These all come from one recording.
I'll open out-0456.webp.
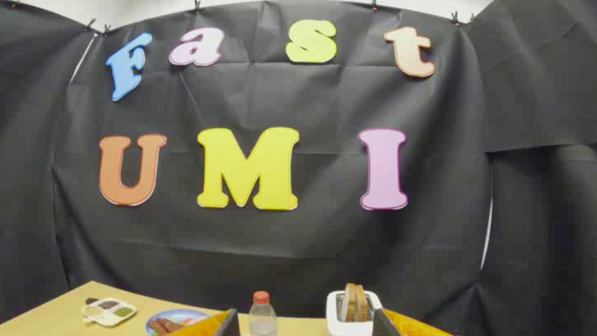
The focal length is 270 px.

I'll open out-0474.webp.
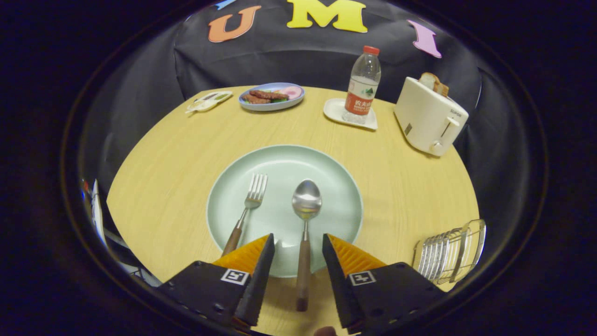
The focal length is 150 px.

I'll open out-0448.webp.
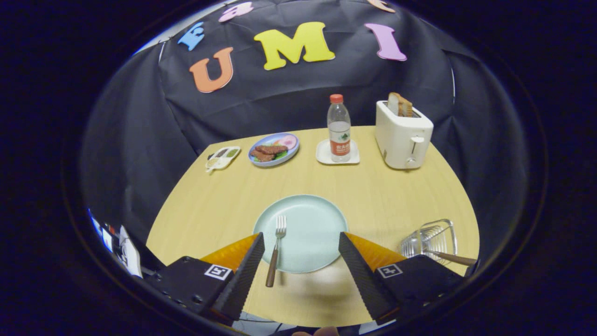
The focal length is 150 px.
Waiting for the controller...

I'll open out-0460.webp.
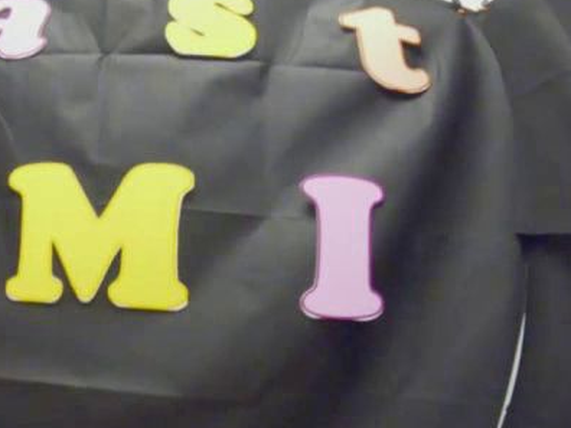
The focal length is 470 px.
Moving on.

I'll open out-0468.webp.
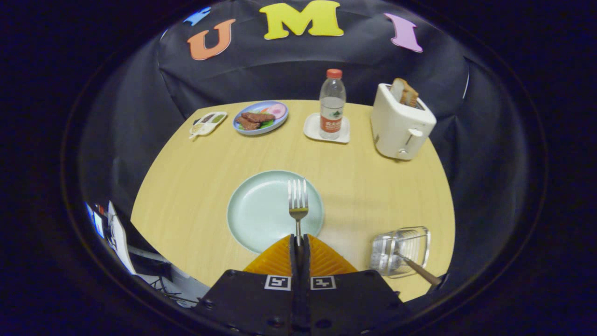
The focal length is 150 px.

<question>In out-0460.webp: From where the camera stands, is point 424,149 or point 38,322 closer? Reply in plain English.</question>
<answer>Between point 424,149 and point 38,322, the lens is nearest to point 38,322.</answer>
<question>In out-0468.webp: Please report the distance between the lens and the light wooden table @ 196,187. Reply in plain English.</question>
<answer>The light wooden table @ 196,187 sits 35.4 centimeters from the camera.</answer>
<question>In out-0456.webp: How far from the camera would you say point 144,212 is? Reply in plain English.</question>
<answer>Relative to the camera, point 144,212 sits at a depth of 83.9 centimeters.</answer>
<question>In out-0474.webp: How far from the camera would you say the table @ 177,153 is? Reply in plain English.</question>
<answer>The depth of the table @ 177,153 is 26.4 centimeters.</answer>
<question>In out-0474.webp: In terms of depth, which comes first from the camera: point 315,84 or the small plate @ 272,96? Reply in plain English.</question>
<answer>Of the two, point 315,84 and the small plate @ 272,96, the one nearest the camera is the small plate @ 272,96.</answer>
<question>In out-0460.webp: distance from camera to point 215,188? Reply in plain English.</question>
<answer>Point 215,188 appears at a camera distance of 86.3 centimeters.</answer>
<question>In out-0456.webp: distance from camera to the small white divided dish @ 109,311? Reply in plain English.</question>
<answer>In camera coordinates, the small white divided dish @ 109,311 has a depth of 53.3 centimeters.</answer>
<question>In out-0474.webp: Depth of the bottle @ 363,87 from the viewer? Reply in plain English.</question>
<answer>From the lens, the bottle @ 363,87 is about 24.3 centimeters away.</answer>
